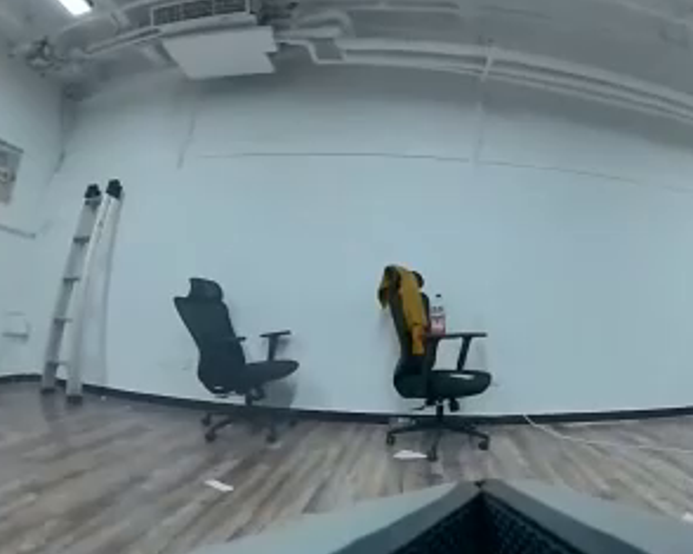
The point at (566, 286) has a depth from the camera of 7.3 feet.
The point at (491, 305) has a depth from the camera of 7.7 feet.
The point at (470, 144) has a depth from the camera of 8.4 feet.
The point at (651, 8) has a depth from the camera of 5.4 feet.
